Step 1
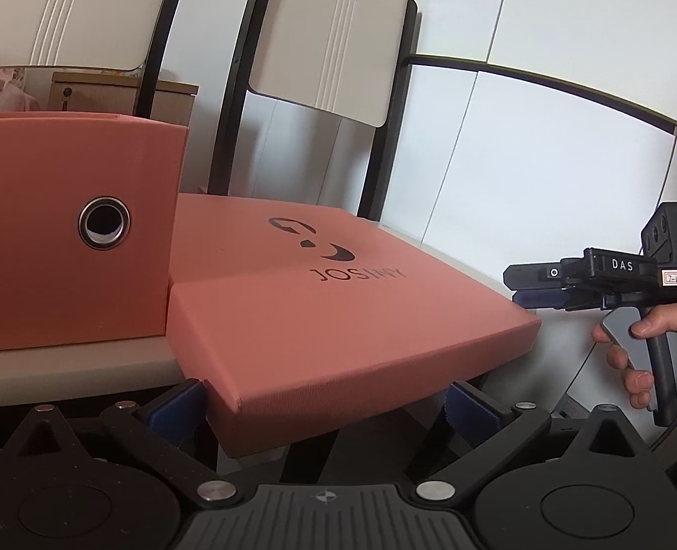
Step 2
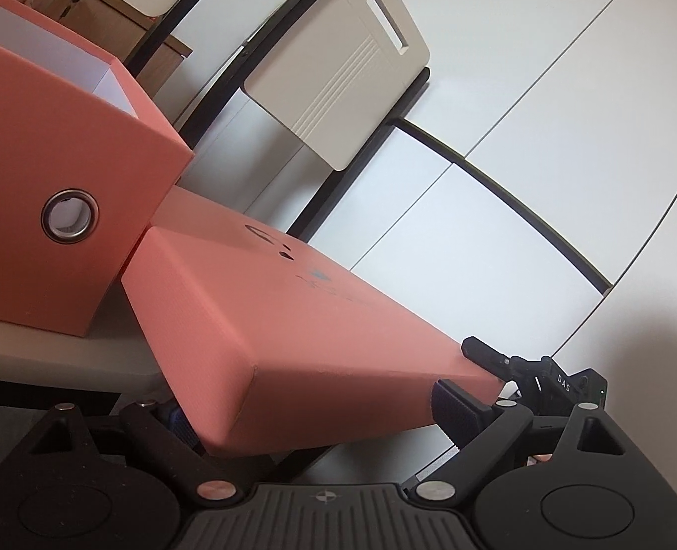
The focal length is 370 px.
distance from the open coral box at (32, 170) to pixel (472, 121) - 69.3 cm
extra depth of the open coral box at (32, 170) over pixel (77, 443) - 3.4 cm
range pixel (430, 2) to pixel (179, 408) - 105.3 cm
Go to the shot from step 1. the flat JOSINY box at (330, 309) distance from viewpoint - 20.1 cm
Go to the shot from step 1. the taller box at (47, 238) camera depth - 12.5 cm
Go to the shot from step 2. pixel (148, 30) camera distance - 34.2 cm
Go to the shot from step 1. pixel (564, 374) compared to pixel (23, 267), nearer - pixel (23, 267)
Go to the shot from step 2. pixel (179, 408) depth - 10.6 cm
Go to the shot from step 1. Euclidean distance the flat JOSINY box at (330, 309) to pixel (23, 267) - 15.8 cm
